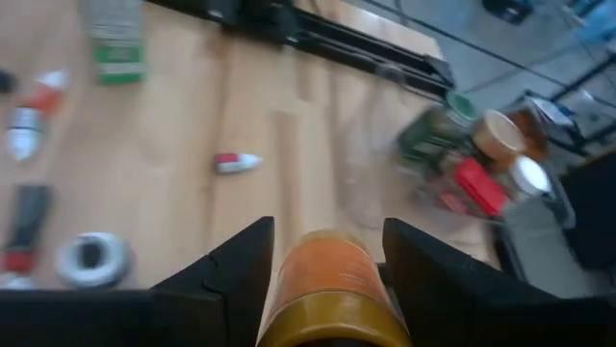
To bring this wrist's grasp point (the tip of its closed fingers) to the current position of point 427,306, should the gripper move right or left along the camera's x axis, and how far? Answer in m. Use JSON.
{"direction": "right", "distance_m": 0.019}

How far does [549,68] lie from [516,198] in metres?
4.01

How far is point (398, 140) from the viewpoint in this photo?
44.0cm

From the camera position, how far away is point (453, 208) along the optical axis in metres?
0.39

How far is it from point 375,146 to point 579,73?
4.54m

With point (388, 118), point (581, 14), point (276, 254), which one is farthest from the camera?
point (581, 14)

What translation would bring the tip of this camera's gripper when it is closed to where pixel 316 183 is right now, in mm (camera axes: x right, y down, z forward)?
(2, -8, 260)

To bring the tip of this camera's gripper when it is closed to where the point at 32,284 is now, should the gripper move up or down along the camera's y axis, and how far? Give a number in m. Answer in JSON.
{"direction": "down", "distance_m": 0.059}

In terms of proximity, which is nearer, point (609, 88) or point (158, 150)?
point (158, 150)

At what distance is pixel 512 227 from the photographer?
0.41m

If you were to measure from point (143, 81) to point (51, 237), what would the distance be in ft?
0.60

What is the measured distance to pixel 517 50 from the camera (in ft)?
10.84

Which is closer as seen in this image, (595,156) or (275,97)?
(275,97)

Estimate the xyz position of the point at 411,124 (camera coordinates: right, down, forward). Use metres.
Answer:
(0.142, -0.067, 0.419)

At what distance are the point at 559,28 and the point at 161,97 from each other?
5384mm

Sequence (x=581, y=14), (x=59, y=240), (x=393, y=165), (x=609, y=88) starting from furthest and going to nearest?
(x=581, y=14) → (x=609, y=88) → (x=393, y=165) → (x=59, y=240)

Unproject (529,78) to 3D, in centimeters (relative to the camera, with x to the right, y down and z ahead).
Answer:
(222.1, -95.4, 305.8)

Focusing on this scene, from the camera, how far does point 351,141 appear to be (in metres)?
0.43

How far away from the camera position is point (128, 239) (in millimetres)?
263

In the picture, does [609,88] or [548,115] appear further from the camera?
[609,88]

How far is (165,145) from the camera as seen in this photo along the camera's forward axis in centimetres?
31.7

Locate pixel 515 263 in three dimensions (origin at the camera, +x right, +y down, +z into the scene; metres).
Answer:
(0.280, 0.118, 0.412)

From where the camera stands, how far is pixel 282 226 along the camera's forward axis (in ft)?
1.07

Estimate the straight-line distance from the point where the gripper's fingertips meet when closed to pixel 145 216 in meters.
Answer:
0.23

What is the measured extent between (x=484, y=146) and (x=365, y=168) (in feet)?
0.47

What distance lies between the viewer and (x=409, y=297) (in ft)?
0.28

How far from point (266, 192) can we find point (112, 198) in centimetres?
14.3
